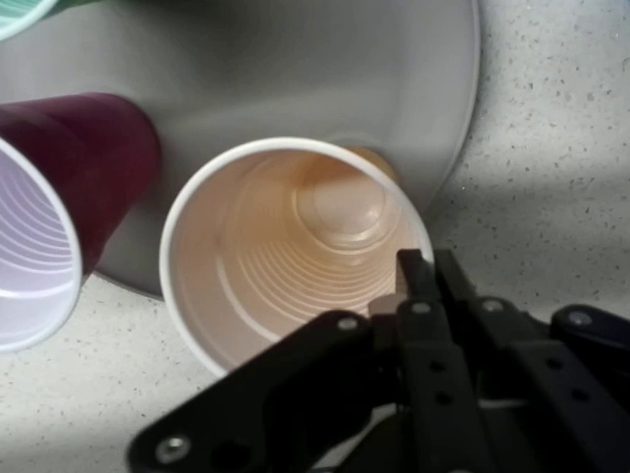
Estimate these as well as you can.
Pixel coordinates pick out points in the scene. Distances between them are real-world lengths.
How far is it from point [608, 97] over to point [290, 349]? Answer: 233 mm
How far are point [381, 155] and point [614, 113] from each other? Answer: 120 mm
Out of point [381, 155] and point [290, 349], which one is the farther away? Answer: Point [381, 155]
